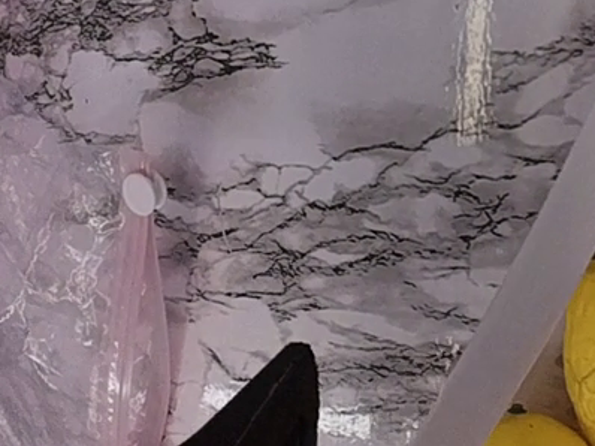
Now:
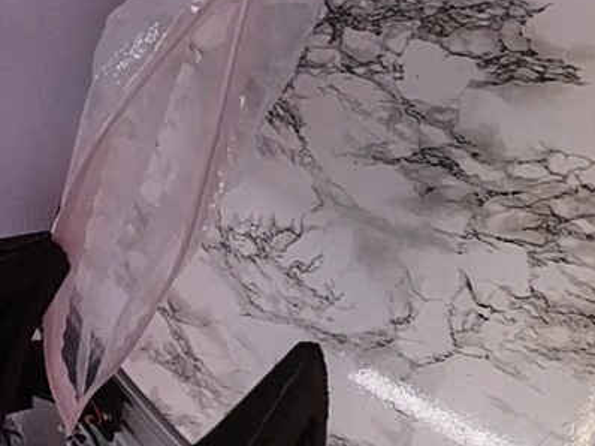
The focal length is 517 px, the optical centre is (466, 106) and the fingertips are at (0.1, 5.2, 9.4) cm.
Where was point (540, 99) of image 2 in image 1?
[231, 98]
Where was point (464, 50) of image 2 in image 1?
[131, 52]
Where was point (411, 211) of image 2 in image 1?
[123, 279]
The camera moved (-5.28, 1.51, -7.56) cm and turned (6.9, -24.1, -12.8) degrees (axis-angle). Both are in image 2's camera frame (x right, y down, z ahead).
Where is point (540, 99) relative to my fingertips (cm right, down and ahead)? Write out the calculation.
Same point in image 1: (231, 98)
Lens distortion: too large to triangulate
Depth by eye ≈ 30.8 cm
Right of the camera = (x − centre x) × depth / focal length = (540 − 466) × 30.8 / 517 = 4.4 cm
Down from the camera = (y − centre y) × depth / focal length = (99 − 106) × 30.8 / 517 = -0.4 cm
Offset = (right, down, depth) − fingertips = (4.4, -0.4, 30.8) − (0.1, 5.2, 9.4) = (4.3, -5.6, 21.4) cm
Between the fingers? no
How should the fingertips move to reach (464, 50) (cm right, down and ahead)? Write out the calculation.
Same point in image 1: (131, 52)
Lens distortion: too large to triangulate
Depth by eye ≈ 33.6 cm
Right of the camera = (x − centre x) × depth / focal length = (464 − 466) × 33.6 / 517 = -0.1 cm
Down from the camera = (y − centre y) × depth / focal length = (50 − 106) × 33.6 / 517 = -3.6 cm
Offset = (right, down, depth) − fingertips = (-0.1, -3.6, 33.6) − (0.1, 5.2, 9.4) = (-0.2, -8.8, 24.2) cm
Between the fingers? no
